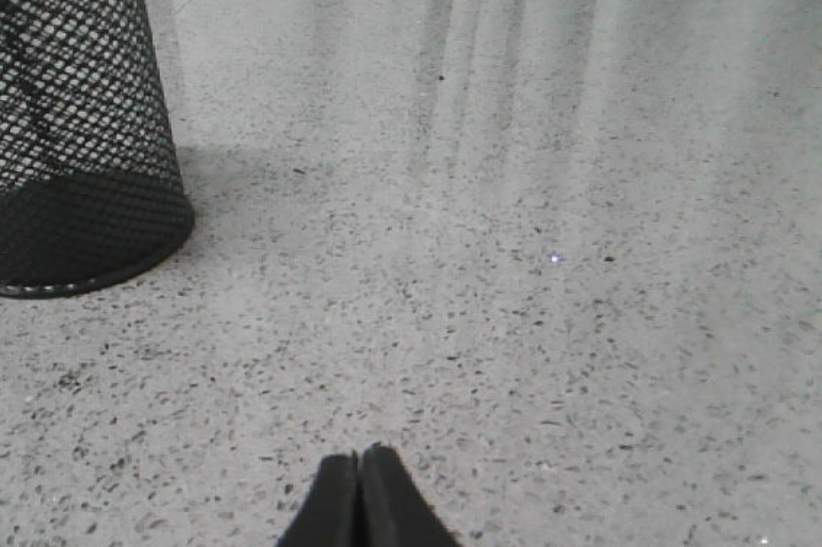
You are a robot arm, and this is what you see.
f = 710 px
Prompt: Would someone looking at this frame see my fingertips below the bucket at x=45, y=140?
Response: Yes.

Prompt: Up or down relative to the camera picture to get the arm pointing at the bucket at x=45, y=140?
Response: Camera frame says up.

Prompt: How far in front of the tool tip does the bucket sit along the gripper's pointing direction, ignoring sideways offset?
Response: Close to 0.115 metres.

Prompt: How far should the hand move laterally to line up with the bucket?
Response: Estimate: 0.091 metres left.

